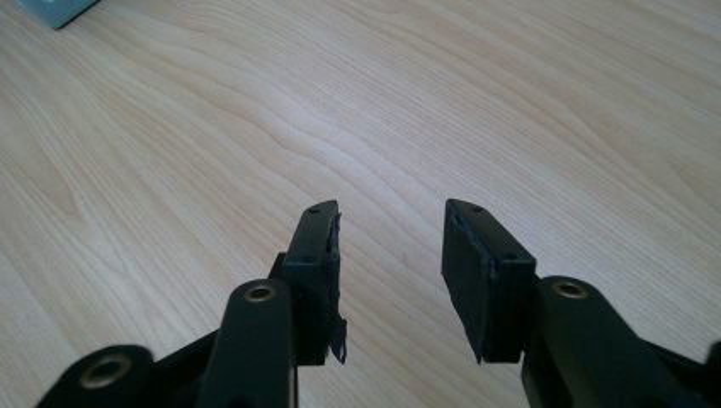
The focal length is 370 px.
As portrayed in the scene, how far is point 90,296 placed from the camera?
187 millimetres

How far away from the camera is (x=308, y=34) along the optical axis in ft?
0.826

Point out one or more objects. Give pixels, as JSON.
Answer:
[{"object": "basket", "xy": [56, 7]}]

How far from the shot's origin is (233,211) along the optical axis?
0.661 ft

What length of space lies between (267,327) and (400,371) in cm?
12.4

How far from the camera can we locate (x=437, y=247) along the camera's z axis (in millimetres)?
188

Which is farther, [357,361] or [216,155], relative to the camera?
[216,155]

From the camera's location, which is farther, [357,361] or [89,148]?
[89,148]

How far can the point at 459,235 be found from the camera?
0.087 metres

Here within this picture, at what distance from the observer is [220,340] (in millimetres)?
57

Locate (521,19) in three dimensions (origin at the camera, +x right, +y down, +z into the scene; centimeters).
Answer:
(10.9, -12.4, 24.7)

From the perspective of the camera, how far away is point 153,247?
7.71 inches

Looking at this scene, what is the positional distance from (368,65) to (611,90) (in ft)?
0.487

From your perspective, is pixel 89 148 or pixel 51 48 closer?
pixel 89 148

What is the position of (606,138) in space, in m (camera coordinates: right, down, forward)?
(0.140, -0.037, 0.208)

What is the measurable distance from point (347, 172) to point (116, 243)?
131 mm

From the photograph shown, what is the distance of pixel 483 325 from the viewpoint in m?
0.074

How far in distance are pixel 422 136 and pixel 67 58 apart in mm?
251
